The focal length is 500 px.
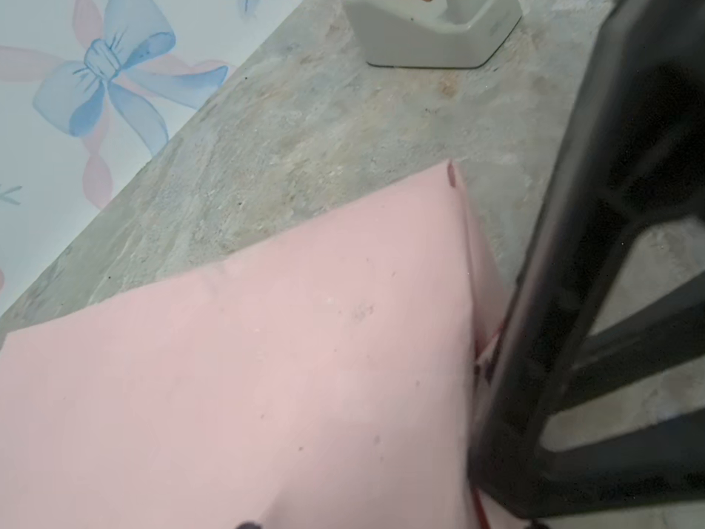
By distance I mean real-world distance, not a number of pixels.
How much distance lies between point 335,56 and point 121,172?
0.820ft

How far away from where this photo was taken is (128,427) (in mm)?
153

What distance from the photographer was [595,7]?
277mm

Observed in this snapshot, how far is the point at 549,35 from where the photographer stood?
0.284 m

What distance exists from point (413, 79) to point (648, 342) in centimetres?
26.6

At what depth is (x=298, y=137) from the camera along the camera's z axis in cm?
37.4

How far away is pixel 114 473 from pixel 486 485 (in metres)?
0.107

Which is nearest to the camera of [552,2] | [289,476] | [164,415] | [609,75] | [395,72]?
[609,75]

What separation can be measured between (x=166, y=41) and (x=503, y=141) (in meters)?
0.398

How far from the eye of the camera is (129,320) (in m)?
0.181

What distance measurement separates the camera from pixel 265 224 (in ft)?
1.083

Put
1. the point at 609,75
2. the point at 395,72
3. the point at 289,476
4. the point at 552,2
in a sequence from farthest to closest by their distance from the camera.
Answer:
the point at 395,72 → the point at 552,2 → the point at 289,476 → the point at 609,75

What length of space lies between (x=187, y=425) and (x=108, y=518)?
2.9 centimetres

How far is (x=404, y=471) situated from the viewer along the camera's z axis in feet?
0.314

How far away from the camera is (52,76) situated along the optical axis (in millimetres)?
471

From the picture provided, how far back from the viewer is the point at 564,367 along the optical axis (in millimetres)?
72

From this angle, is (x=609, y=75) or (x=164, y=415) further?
(x=164, y=415)

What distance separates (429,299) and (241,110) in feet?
1.261

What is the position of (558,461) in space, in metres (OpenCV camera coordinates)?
(0.037, 0.032, 0.085)

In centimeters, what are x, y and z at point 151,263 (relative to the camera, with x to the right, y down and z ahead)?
(-14.5, -0.1, 38.0)

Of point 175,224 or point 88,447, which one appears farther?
point 175,224

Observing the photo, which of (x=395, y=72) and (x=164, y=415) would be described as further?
(x=395, y=72)

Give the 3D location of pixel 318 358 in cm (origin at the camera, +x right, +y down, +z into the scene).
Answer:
(-0.8, 2.2, 12.5)
